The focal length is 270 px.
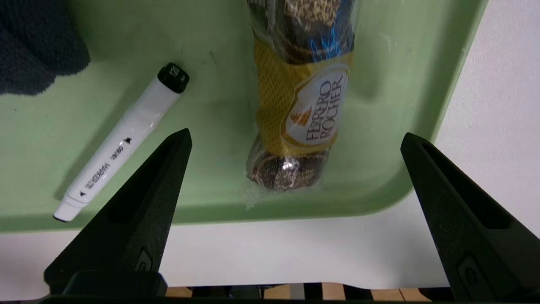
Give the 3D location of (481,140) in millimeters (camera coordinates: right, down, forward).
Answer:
(124, -8, 160)

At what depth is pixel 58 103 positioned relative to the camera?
145 mm

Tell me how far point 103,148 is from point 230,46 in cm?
8.9

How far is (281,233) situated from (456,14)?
182 mm

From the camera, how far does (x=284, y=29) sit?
88 millimetres

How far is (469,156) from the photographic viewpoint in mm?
168

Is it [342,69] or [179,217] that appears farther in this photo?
[179,217]

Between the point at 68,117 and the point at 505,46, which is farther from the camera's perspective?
the point at 68,117

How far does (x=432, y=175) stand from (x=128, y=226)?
95 millimetres

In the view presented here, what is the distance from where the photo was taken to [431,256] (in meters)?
0.249

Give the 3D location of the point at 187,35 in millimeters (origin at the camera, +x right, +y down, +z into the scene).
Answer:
(-38, -53, 121)

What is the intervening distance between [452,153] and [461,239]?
0.110 metres

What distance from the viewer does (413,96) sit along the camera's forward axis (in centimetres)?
14.0

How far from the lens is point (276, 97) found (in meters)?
0.106

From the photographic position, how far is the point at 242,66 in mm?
131

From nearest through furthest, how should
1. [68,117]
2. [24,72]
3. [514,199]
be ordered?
[24,72]
[68,117]
[514,199]

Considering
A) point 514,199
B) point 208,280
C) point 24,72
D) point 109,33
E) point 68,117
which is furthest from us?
point 208,280

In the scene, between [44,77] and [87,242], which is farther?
[44,77]

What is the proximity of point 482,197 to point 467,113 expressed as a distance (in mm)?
88

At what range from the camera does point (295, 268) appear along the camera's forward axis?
0.876ft

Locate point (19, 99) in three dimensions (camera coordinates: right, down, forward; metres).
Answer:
(-0.134, -0.029, 0.144)

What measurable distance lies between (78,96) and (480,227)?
0.585 feet

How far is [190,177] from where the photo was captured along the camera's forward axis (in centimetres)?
18.2
